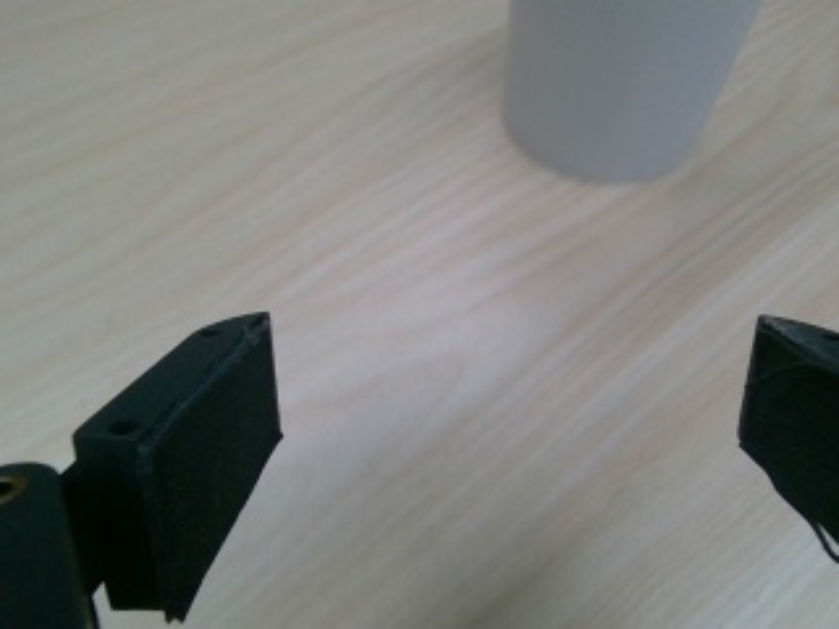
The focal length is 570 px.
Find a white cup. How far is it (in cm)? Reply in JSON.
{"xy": [620, 61], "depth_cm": 17.9}
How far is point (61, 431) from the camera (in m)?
0.165
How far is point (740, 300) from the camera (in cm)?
18.9
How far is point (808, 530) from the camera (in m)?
0.150
